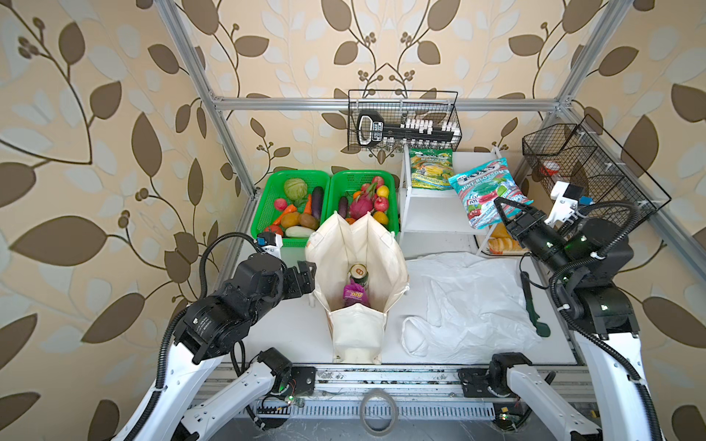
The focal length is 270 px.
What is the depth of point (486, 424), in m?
0.689
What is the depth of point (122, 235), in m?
0.615
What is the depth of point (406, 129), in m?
0.842
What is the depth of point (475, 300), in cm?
90.1
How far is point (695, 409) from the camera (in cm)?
56.0
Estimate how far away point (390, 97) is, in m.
0.928
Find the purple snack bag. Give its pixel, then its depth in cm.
(353, 293), 78.3 cm
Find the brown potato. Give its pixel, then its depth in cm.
(307, 221), 103.5 cm
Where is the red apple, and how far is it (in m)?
(381, 203), 1.084 m
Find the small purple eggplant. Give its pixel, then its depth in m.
(343, 202), 1.143 m
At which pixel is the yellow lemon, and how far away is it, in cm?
(382, 191), 111.4 cm
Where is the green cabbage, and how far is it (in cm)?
(296, 188), 113.0 cm
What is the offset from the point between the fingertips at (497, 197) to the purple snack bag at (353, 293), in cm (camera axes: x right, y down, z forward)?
-31.8, 26.3, 20.3
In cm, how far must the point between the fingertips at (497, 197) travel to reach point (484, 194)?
2.7
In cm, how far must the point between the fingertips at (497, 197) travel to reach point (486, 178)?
5.8
